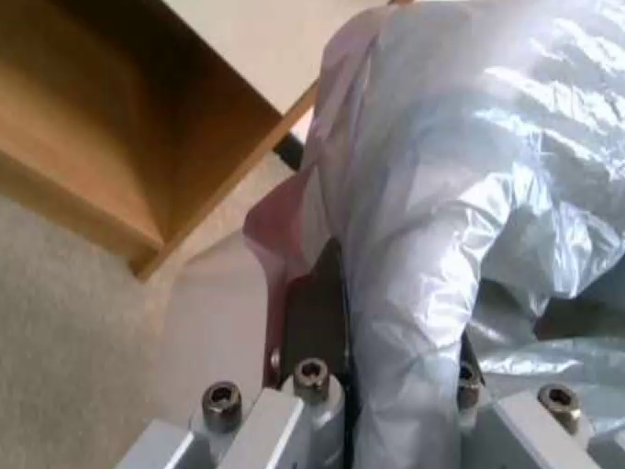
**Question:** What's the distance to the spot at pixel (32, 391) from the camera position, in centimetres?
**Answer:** 44.0 centimetres

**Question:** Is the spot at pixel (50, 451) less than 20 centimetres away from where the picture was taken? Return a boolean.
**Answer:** false

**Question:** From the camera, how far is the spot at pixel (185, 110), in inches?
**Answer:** 23.6 inches

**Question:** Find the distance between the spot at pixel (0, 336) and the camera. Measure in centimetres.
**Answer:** 43.6 centimetres

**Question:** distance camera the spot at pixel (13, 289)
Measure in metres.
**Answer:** 0.459 metres

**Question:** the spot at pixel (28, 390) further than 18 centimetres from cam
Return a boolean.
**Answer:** true

